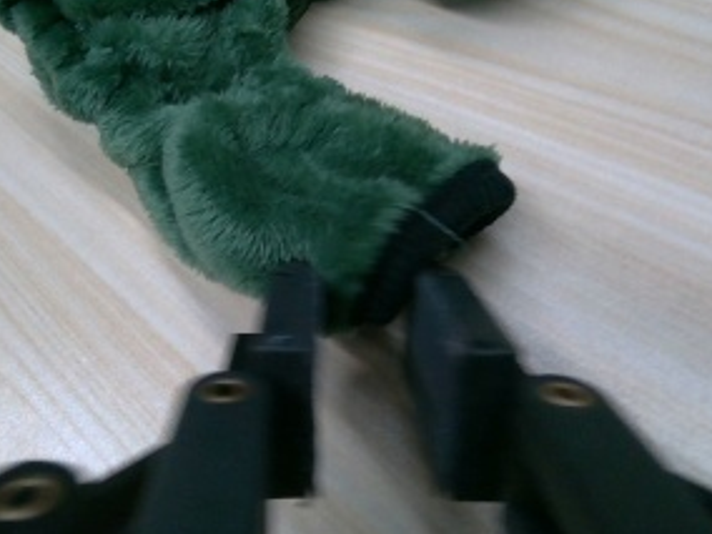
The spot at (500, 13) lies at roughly 168 mm from the camera.
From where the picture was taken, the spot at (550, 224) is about 130 mm away.
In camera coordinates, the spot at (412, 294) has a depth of 94 mm.
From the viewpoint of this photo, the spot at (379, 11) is 177 mm away.
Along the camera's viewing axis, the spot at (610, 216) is 129 mm out.
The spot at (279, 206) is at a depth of 103 mm.
